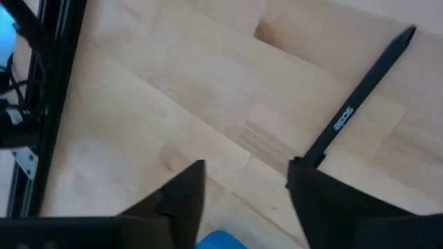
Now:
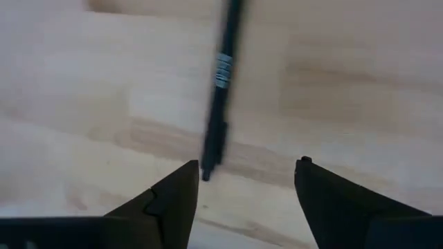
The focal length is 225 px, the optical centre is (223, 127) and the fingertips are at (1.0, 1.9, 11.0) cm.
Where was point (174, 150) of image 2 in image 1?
[269, 156]
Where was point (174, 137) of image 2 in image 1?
[274, 148]
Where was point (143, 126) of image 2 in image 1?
[252, 130]
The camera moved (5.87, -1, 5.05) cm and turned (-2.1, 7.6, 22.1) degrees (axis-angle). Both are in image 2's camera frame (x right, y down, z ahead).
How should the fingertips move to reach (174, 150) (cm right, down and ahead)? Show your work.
Match in image 1: (269, 156)
Lens distortion: small
Corrected for the turn = (269, 156) rotated by (2.1, -7.6, -22.1) degrees = (245, 134)
Shift in x = 245 - 174 = 71 px
Pixels from centre = 245 - 223 = 22 px
Depth = (focal length * move right - pixels from centre * move ahead) / shift = (225 * 5.87 - 22 * 5.05) / 71 = (1320.75 - 111.1) / 71 = 1209.65 / 71 = 17.0 cm
Right of the camera = (x - centre x) * depth / focal length = (174 - 223) * 17.0 / 225 = -3.7 cm
Down from the camera = (y - centre y) * depth / focal length = (150 - 127) * 17.0 / 225 = 1.7 cm
From the fingertips = (right, down, depth) - fingertips = (-3.7, 1.7, 17.0) - (1.0, 1.9, 11.0) = (-4.7, -0.2, 6.0) cm
If I closed now, would that point be between the fingertips? no
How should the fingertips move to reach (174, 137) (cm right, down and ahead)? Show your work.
Match in image 1: (274, 148)
Lens distortion: small
Corrected for the turn = (274, 148) rotated by (2.1, -7.6, -22.1) degrees = (246, 125)
Shift in x = 246 - 174 = 72 px
Pixels from centre = 246 - 223 = 23 px
Depth = (focal length * move right - pixels from centre * move ahead) / shift = (225 * 5.87 - 23 * 5.05) / 72 = (1320.75 - 116.15) / 72 = 1204.6 / 72 = 16.7 cm
Right of the camera = (x - centre x) * depth / focal length = (174 - 223) * 16.7 / 225 = -3.6 cm
Down from the camera = (y - centre y) * depth / focal length = (137 - 127) * 16.7 / 225 = 0.7 cm
From the fingertips = (right, down, depth) - fingertips = (-3.6, 0.7, 16.7) - (1.0, 1.9, 11.0) = (-4.6, -1.2, 5.7) cm
If I closed now, would that point be between the fingertips? no
